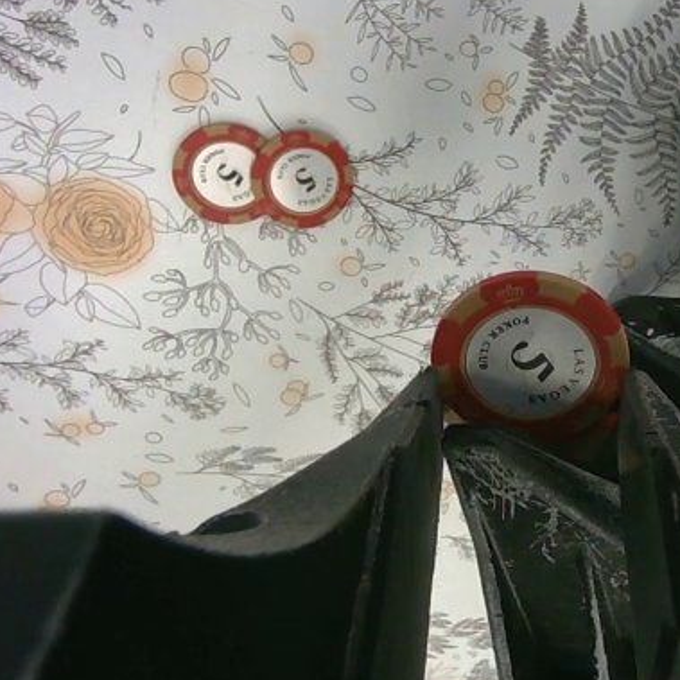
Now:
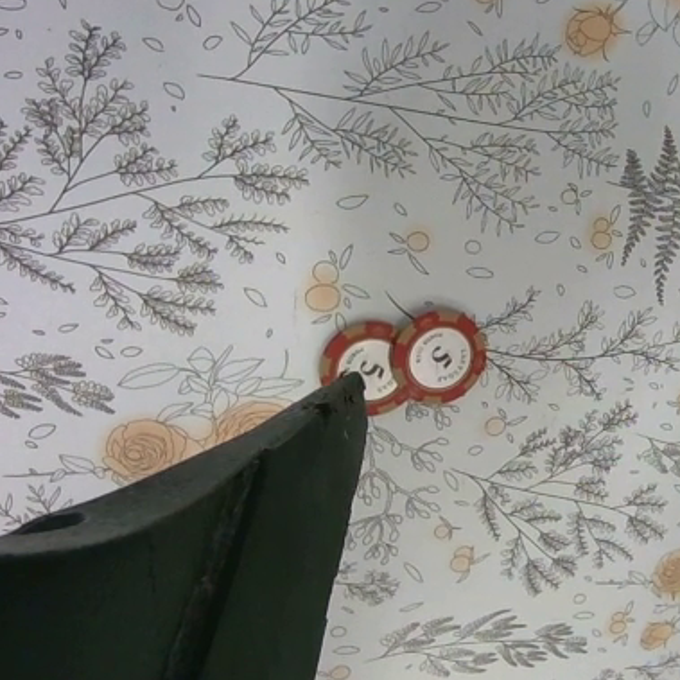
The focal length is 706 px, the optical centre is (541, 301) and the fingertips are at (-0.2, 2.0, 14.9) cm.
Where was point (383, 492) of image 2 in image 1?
[222, 306]
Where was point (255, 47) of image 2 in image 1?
out of view
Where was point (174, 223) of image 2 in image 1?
out of view
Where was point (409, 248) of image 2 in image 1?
[291, 58]
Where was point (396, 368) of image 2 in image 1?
[256, 180]
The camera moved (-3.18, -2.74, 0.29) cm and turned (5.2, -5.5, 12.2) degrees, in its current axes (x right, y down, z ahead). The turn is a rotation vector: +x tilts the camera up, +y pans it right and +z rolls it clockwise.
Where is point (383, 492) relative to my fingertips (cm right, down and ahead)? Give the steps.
In image 1: (222, 306)
Lens distortion: small
Without the rotation = (222, 306) rotated by (-5.2, 5.5, -12.2) degrees = (312, 427)
Disparity in x = 312 - 383 = -71 px
Pixels from centre = 312 - 541 = -229 px
Depth = (focal length * move right - pixels from centre * move ahead) / disparity = (706 * (-3.18) - (-229) * 0.29) / (-71) = (-2245.08 - (-66.41)) / (-71) = -2178.67 / (-71) = 30.7 cm
Right of the camera = (x - centre x) * depth / focal length = (383 - 541) * 30.7 / 706 = -6.9 cm
Down from the camera = (y - centre y) * depth / focal length = (492 - 301) * 30.7 / 706 = 8.3 cm
From the fingertips = (right, down, depth) - fingertips = (-6.9, 8.3, 30.7) - (-0.2, 2.0, 14.9) = (-6.7, 6.3, 15.8) cm
Between the fingers? no
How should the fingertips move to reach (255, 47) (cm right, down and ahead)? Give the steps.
In image 1: out of view, so can't triangulate
Depth ~ 24.0 cm
Right of the camera = (x - centre x) * depth / focal length = (255 - 541) * 24.0 / 706 = -9.7 cm
Down from the camera = (y - centre y) * depth / focal length = (47 - 301) * 24.0 / 706 = -8.6 cm
From the fingertips = (right, down, depth) - fingertips = (-9.7, -8.6, 24.0) - (-0.2, 2.0, 14.9) = (-9.5, -10.6, 9.1) cm
Between the fingers? no
